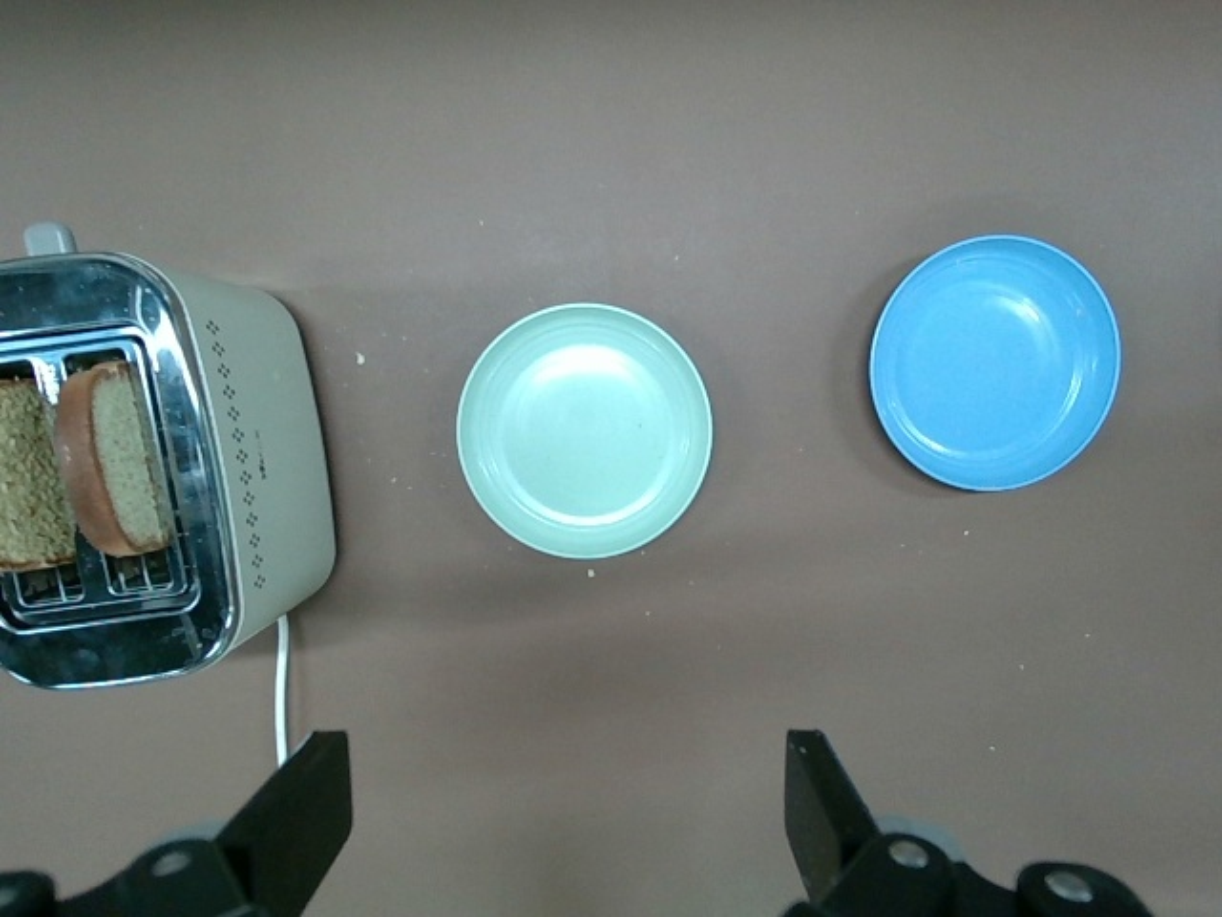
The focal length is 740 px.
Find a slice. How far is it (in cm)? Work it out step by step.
Pixel: (104, 438)
Endpoints: (85, 371), (132, 554)
Apparent span = sqrt((132 - 85)**2 + (554 - 371)**2) = 189 px
Actual span ~ 9.9 cm
Distance = focal length * actual span / apparent span = 740 * 9.9 / 189 = 38.8 cm
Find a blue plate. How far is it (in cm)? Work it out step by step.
Pixel: (995, 354)
Endpoints: (995, 237), (995, 490)
Apparent span = 490 - 237 = 253 px
Actual span ~ 19.5 cm
Distance = focal length * actual span / apparent span = 740 * 19.5 / 253 = 57.0 cm
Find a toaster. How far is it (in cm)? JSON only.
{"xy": [214, 352], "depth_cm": 43.7}
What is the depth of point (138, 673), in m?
0.434
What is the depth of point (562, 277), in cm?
58.2
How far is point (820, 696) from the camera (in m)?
0.624
